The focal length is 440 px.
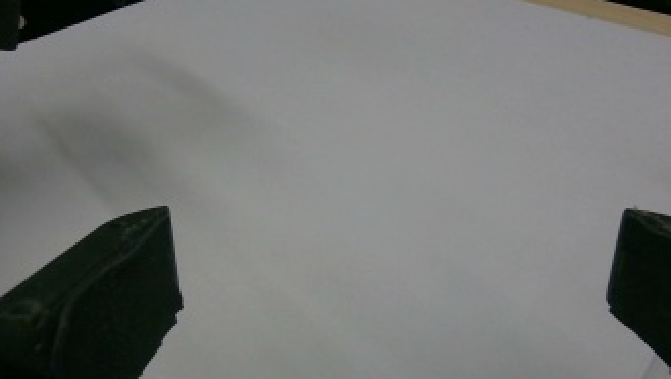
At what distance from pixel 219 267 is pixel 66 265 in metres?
0.171

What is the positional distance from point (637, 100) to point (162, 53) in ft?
1.298

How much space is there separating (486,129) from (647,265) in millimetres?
229

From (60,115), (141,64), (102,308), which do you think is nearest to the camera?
(102,308)

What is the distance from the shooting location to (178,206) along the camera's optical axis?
0.882 ft

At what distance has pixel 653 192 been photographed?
24.0 centimetres

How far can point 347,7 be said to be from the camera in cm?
45.9

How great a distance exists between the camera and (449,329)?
19.5 centimetres

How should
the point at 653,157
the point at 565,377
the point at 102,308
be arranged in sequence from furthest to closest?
the point at 653,157 > the point at 565,377 > the point at 102,308

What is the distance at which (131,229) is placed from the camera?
0.076 meters

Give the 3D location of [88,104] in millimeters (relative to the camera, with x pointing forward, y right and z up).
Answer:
(364, -199, 68)

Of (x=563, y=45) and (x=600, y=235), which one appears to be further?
(x=563, y=45)

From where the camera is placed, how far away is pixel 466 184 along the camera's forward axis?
10.19 inches

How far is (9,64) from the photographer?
0.430 metres

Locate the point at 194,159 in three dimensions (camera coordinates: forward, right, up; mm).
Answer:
(300, -94, 20)

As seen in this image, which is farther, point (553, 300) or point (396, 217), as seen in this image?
point (396, 217)

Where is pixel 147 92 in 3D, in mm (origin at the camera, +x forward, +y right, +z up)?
(368, -153, 79)

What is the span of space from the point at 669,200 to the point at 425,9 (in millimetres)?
291

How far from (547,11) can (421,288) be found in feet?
1.103

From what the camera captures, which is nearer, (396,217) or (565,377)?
(565,377)

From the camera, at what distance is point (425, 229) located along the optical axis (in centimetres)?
23.7

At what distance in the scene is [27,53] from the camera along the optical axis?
444mm

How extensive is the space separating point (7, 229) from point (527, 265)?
0.295 m
